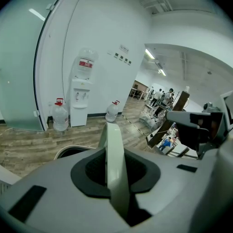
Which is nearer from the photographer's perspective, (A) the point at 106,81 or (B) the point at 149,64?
(A) the point at 106,81

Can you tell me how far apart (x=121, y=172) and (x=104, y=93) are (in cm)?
146.0

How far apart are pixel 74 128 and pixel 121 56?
162.6cm

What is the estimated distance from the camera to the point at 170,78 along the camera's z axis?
13.128 ft

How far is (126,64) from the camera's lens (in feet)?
4.066

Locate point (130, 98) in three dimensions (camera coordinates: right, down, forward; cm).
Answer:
(89.9, -113.3, 431.1)

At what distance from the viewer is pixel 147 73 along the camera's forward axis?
4.333 m

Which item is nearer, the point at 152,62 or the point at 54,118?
the point at 54,118

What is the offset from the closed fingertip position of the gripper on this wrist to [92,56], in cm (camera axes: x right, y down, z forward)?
(-31.1, -82.1, 56.8)

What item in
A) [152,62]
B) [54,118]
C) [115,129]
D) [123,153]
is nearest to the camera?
[123,153]

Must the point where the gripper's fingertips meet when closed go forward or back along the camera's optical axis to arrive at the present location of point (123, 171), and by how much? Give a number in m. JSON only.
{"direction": "back", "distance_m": 0.038}

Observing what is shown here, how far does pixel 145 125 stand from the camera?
2048 mm

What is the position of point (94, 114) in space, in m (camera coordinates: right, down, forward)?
(-0.510, -0.048, 1.571)

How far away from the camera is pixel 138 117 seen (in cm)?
238.3

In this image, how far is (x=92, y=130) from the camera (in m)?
1.235

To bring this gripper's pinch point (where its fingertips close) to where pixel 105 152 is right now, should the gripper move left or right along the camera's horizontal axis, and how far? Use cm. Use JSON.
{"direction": "left", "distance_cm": 2.1}

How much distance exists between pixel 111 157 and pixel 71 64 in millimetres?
1215

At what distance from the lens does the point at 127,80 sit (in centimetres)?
152.4

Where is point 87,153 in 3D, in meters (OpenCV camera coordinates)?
(-0.037, 0.049, 0.080)

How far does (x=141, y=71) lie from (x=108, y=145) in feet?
17.095

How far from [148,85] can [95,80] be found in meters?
5.128

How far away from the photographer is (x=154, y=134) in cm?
150.9

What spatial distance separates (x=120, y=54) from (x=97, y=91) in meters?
0.868

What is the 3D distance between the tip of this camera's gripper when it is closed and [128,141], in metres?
1.261

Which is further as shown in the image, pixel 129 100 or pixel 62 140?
pixel 129 100

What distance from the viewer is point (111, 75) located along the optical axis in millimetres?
1234

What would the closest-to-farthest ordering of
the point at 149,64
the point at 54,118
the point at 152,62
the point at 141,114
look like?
the point at 54,118 → the point at 141,114 → the point at 152,62 → the point at 149,64
